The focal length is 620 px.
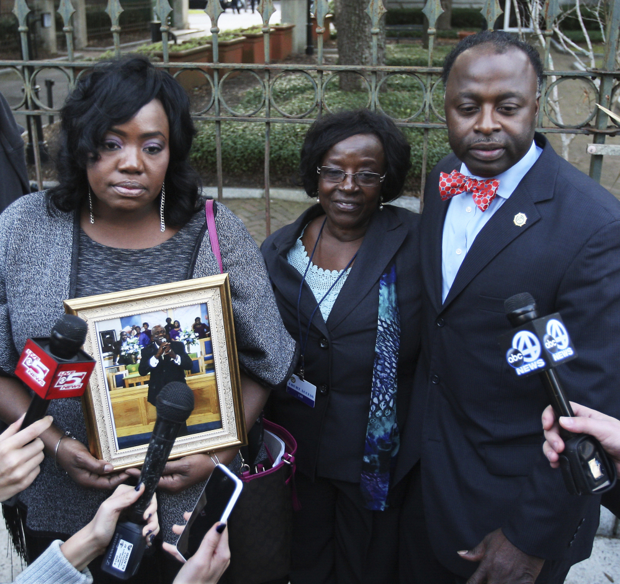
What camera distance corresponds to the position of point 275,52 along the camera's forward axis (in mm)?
16578

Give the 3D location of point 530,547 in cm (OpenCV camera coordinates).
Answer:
(65, 76, 184)

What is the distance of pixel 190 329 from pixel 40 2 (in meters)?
28.7

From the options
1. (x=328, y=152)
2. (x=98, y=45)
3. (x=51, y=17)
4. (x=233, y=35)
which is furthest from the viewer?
(x=98, y=45)

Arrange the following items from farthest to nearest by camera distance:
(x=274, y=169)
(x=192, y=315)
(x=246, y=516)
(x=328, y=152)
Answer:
(x=274, y=169), (x=328, y=152), (x=246, y=516), (x=192, y=315)

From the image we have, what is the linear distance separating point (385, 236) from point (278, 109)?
1.02 meters

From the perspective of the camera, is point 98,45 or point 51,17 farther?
point 98,45

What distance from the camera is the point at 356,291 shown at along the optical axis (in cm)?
248

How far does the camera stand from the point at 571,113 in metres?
11.8

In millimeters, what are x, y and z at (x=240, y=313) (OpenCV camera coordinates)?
(-229, 72, 2047)

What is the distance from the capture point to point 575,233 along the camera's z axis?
5.95ft

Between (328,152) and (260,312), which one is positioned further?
(328,152)

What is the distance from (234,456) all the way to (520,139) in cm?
142

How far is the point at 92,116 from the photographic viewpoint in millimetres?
1911

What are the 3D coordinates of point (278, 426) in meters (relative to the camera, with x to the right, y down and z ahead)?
(-0.13, 0.54, 2.52)

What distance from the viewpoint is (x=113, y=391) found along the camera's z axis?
1877 millimetres

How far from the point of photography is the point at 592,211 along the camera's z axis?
1.83 meters

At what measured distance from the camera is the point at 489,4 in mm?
2828

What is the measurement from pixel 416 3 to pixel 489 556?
32044 mm

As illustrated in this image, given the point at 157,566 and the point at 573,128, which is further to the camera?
the point at 573,128

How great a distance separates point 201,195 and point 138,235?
28cm

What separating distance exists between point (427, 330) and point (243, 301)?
692 mm

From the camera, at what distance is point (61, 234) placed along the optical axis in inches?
79.0
